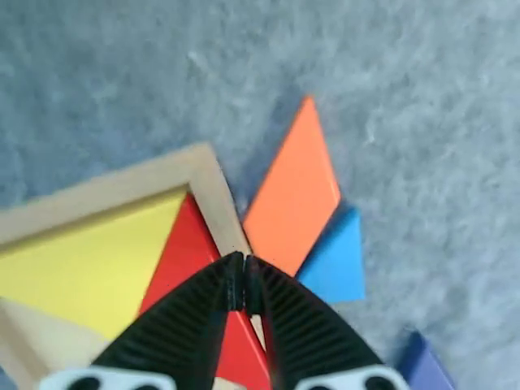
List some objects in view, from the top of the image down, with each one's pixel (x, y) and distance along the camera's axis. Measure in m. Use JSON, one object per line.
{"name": "orange parallelogram block", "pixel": [299, 193], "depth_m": 0.120}
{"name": "orange parallelogram block", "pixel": [189, 247], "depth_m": 0.129}
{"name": "red triangle block", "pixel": [189, 247], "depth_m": 0.129}
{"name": "wooden puzzle tray", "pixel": [87, 253], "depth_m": 0.131}
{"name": "blue triangle block", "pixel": [333, 270], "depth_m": 0.131}
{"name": "yellow triangle block", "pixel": [95, 273], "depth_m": 0.134}
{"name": "red triangle block", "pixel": [243, 361], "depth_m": 0.147}
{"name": "purple block", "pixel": [418, 365], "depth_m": 0.148}

